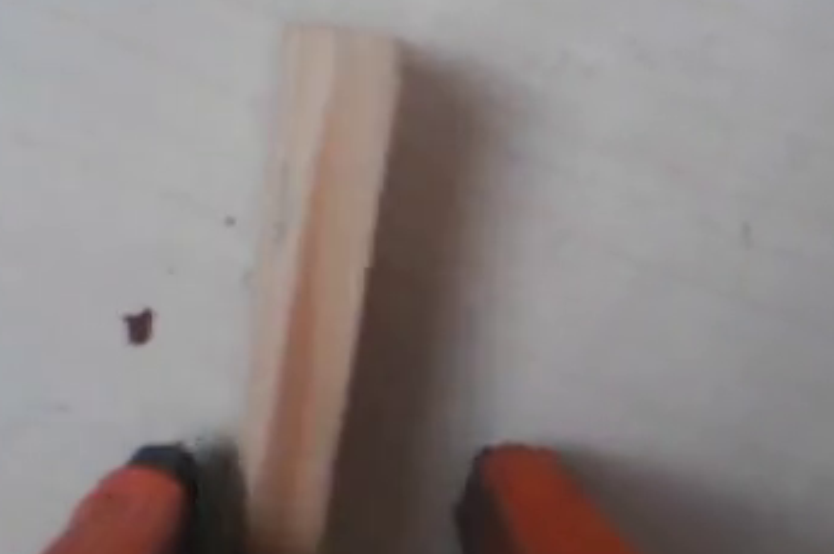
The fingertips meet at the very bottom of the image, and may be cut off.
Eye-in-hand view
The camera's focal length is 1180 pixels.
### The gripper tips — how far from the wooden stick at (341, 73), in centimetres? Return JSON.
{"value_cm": 5.0}

